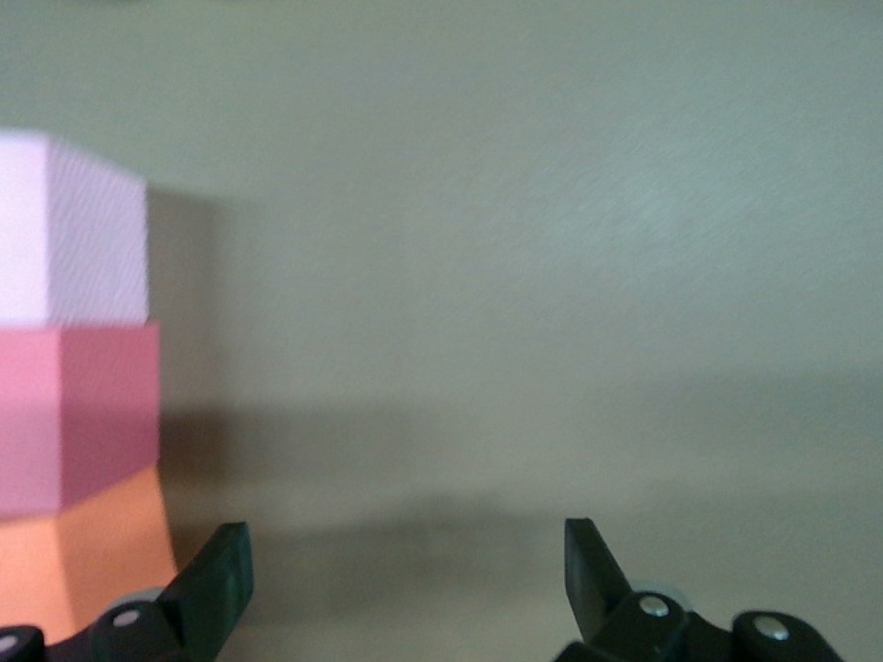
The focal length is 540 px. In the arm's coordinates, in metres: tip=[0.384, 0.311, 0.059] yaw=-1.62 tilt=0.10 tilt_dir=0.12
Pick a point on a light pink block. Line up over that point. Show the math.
Light pink block: at (72, 210)
Where the gripper would land: (420, 471)
Offset right in the image ~ -0.114 m
Offset up in the image ~ 0.103 m
Image right, in the arm's axes = (cos(yaw), sin(yaw)) = (cos(-1.62), sin(-1.62)) = (-0.049, -0.999)
Image up, in the arm's axes = (-sin(yaw), cos(yaw)) = (0.999, -0.049)
Move = offset right * image right + offset up * image up = -0.114 * (-0.049, -0.999) + 0.103 * (0.999, -0.049) = (0.108, 0.109) m
Target = tip + move = (0.384, 0.311) + (0.108, 0.109) = (0.492, 0.420) m
Distance to move = sqrt(0.108**2 + 0.109**2) = 0.153 m
Lined up to begin with (within 0.02 m)? 0.153 >= 0.02, so no
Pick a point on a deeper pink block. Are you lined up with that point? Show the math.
Deeper pink block: at (77, 386)
Where the gripper would land: (420, 471)
Offset right in the image ~ -0.111 m
Offset up in the image ~ 0.044 m
Image right, in the arm's axes = (cos(yaw), sin(yaw)) = (cos(-1.62), sin(-1.62)) = (-0.049, -0.999)
Image up, in the arm's axes = (-sin(yaw), cos(yaw)) = (0.999, -0.049)
Move = offset right * image right + offset up * image up = -0.111 * (-0.049, -0.999) + 0.044 * (0.999, -0.049) = (0.049, 0.109) m
Target = tip + move = (0.384, 0.311) + (0.049, 0.109) = (0.433, 0.420) m
Distance to move = sqrt(0.049**2 + 0.109**2) = 0.120 m
Lined up (within 0.02 m)? 0.120 >= 0.02, so no
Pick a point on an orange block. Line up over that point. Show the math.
Orange block: at (69, 562)
Where the gripper would land: (420, 471)
Offset right in the image ~ -0.111 m
Offset up in the image ~ -0.012 m
Image right, in the arm's axes = (cos(yaw), sin(yaw)) = (cos(-1.62), sin(-1.62)) = (-0.049, -0.999)
Image up, in the arm's axes = (-sin(yaw), cos(yaw)) = (0.999, -0.049)
Move = offset right * image right + offset up * image up = -0.111 * (-0.049, -0.999) + (-0.012) * (0.999, -0.049) = (-0.007, 0.111) m
Target = tip + move = (0.384, 0.311) + (-0.007, 0.111) = (0.377, 0.422) m
Distance to move = sqrt((-0.007)**2 + 0.111**2) = 0.111 m
Lined up to begin with (within 0.02 m)? 0.111 >= 0.02, so no
